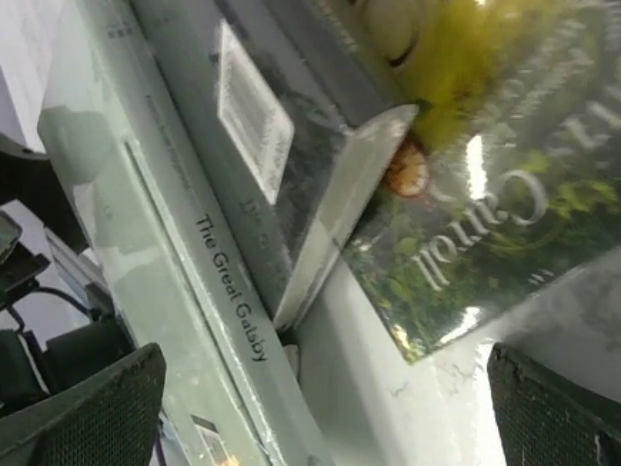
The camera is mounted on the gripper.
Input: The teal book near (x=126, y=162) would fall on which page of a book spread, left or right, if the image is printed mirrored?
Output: right
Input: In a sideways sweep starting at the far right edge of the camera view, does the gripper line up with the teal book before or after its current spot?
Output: after
